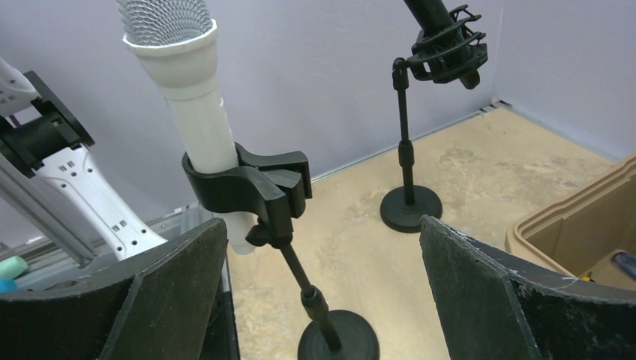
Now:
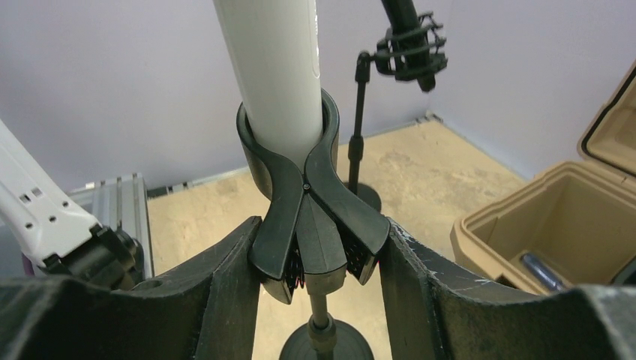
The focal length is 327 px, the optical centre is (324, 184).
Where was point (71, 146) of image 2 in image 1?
[160, 179]
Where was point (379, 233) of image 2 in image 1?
moved
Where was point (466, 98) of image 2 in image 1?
[535, 78]
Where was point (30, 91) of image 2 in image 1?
[125, 139]
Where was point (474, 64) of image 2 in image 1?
[540, 40]
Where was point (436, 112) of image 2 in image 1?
[503, 98]
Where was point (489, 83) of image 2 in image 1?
[560, 58]
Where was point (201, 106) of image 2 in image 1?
[260, 129]
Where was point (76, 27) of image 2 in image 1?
[152, 80]
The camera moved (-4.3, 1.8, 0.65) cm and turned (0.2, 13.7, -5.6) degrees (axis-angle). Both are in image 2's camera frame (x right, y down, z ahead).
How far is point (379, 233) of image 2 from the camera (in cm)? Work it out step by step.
Same point in image 1: it moved, so can't triangulate
Estimated depth ≈ 11.5 cm
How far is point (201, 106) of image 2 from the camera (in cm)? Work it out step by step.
Same point in image 1: (260, 129)
Lens distortion: small
Without the rotation = (260, 129) rotated by (-0.2, -13.7, 5.6) degrees = (180, 115)
Parallax in x = 180 - 201 = -21 px
Pixels from centre = 180 - 324 = -144 px
Depth = (focal length · move right - pixels from centre · move ahead) / parallax = (327 · (-4.3) - (-144) · 0.65) / (-21) = (-1406.1 - (-93.6)) / (-21) = -1312.5 / (-21) = 62.5 cm
